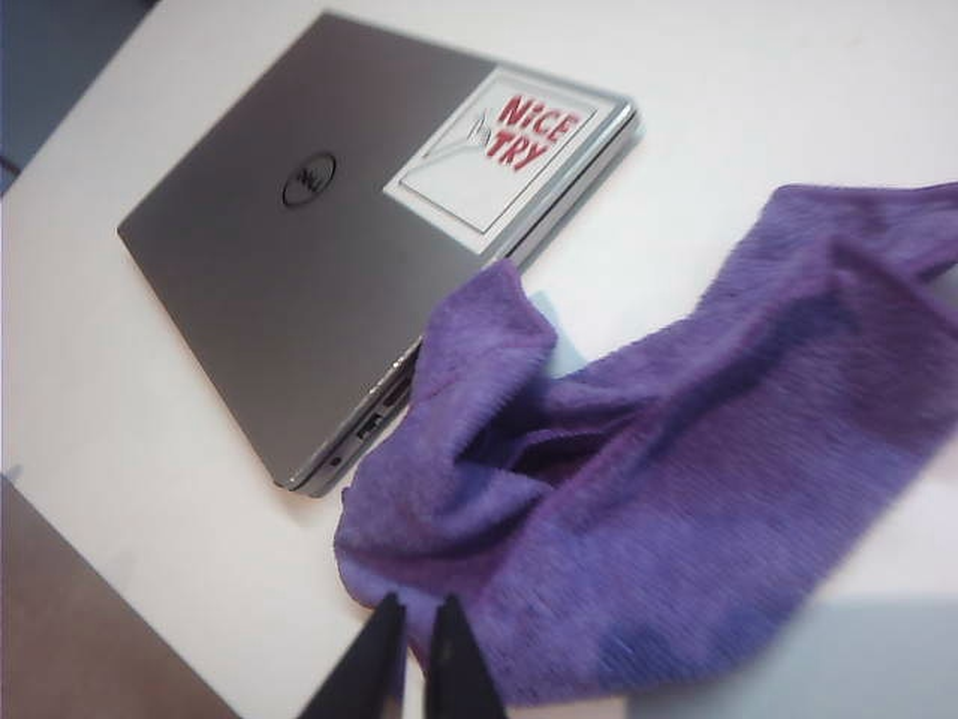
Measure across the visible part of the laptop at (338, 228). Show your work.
Physical size ≈ 22.3 cm
Endpoints: (210, 376), (486, 59)
Size in the image = √((486 − 210)² + (376 − 59)²) = 420 px
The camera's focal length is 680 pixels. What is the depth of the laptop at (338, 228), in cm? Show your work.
Distance from the camera = focal length × physical size ÷ size in the image = 680 × 22.3 ÷ 420 = 36.1 cm
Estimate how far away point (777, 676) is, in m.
0.19
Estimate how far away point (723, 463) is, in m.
0.20
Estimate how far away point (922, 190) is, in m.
0.20
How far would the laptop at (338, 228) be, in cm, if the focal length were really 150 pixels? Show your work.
Distance from the camera = focal length × physical size ÷ size in the image = 150 × 22.3 ÷ 420 = 8.0 cm
